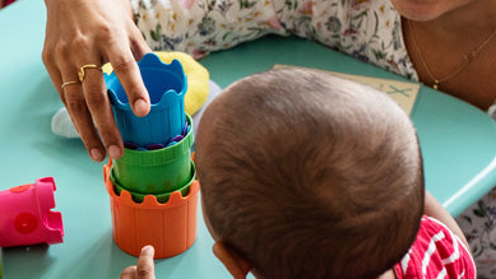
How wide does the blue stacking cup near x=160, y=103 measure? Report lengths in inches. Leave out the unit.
2.7
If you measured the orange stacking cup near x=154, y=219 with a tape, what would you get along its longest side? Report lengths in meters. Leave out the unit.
0.073
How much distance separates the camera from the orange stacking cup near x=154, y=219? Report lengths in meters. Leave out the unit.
1.459
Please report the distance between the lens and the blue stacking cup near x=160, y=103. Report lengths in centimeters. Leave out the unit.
141.3
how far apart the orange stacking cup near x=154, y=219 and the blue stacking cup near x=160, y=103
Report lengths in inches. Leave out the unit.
4.3
